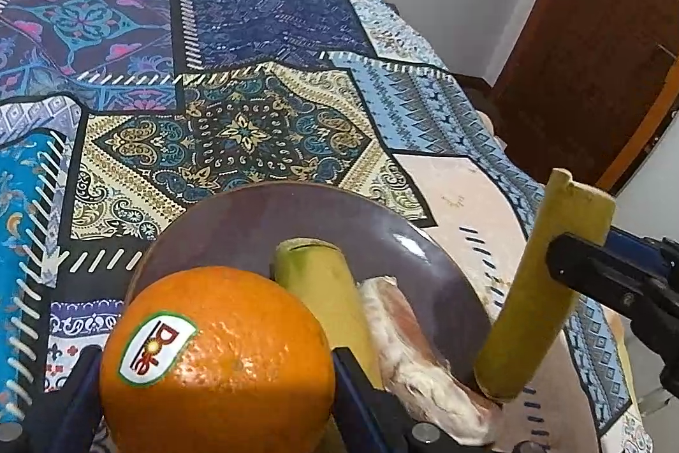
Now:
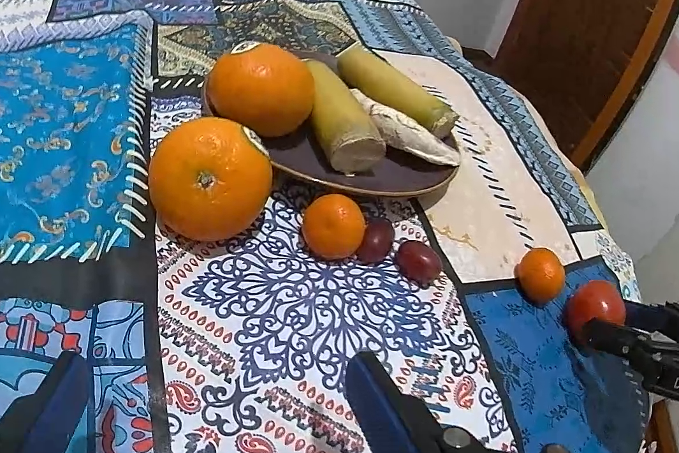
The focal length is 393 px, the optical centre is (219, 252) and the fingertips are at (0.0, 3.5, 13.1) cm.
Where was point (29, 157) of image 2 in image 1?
out of view
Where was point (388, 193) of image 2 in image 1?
out of view
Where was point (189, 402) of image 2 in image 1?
out of view
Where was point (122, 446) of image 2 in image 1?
out of view
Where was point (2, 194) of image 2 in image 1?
out of view
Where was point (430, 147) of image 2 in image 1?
[466, 432]
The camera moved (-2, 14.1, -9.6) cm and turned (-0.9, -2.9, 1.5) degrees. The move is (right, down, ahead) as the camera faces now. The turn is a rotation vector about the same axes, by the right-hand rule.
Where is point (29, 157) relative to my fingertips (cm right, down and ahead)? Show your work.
In image 1: out of view, so can't triangulate
Depth: about 23.0 cm
Right of the camera: about -12.4 cm
Down from the camera: about -6.2 cm
Offset = (right, down, depth) - fingertips = (-12.4, -6.2, 23.0) - (0.0, 3.5, 13.1) = (-12.4, -9.7, 9.9) cm
Is that point where the fingertips would close? no
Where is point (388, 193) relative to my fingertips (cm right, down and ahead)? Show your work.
In image 1: out of view, so can't triangulate
Depth: about 20.2 cm
Right of the camera: about 9.4 cm
Down from the camera: about -3.3 cm
Offset = (right, down, depth) - fingertips = (9.4, -3.3, 20.2) - (0.0, 3.5, 13.1) = (9.4, -6.8, 7.1) cm
Is that point where the fingertips would close? no
